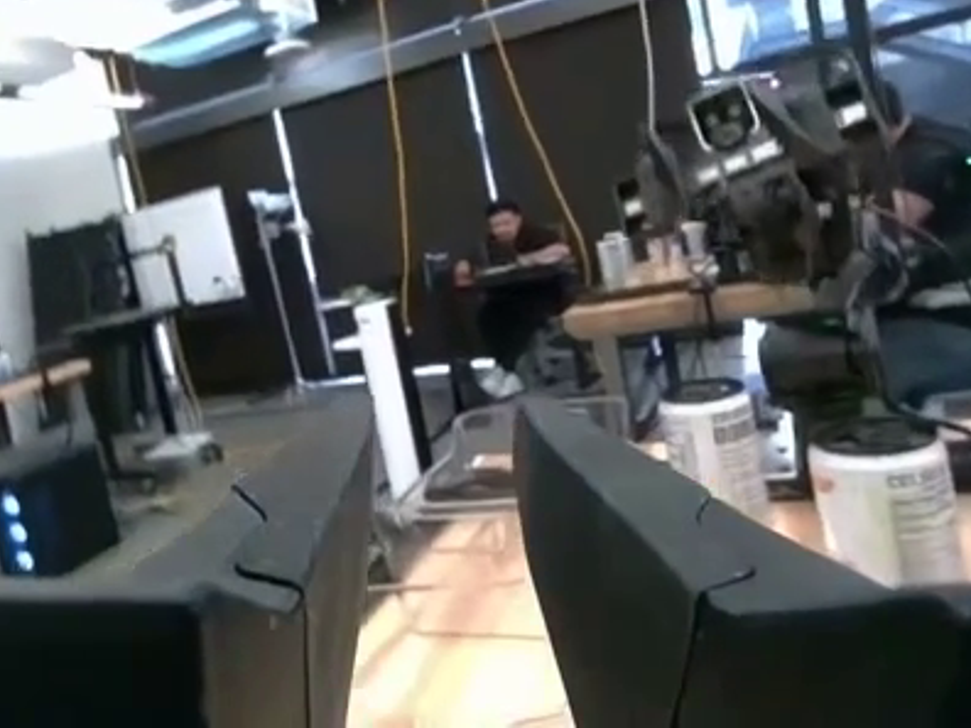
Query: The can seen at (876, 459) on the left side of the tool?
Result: No
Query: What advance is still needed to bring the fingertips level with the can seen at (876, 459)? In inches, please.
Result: 8.7 inches
